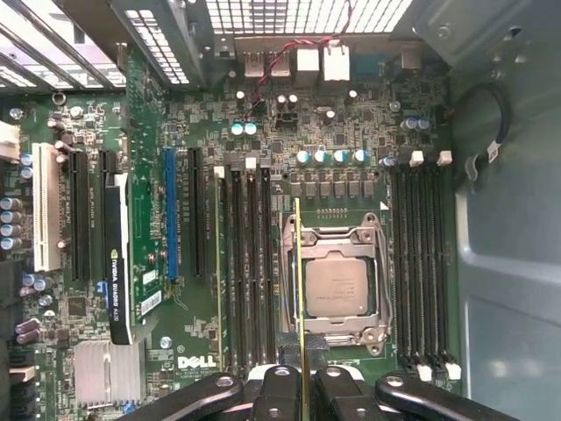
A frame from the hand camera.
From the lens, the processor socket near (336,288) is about 9.6in away.
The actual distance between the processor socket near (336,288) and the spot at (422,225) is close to 3.1in.
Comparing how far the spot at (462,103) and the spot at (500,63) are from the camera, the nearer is the spot at (500,63).
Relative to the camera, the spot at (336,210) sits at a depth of 9.9in.
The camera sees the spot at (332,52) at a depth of 8.8in.
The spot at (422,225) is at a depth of 10.0in.
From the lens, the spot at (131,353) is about 9.2in away.
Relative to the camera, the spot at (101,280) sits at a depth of 9.6in.
